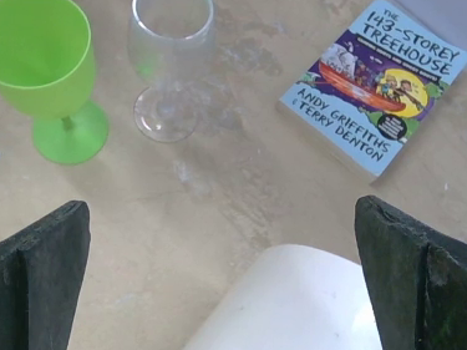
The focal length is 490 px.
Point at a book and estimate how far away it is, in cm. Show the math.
Pixel: (377, 82)
Edges: (331, 45), (421, 120)
Apparent size = √((421 - 331)² + (120 - 45)²) = 117 px
Real size ≈ 12.8 cm
Depth = focal length · real size / apparent size = 490 · 12.8 / 117 = 53.6 cm
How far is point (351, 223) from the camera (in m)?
0.498
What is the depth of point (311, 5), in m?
0.591
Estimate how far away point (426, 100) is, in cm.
53.3
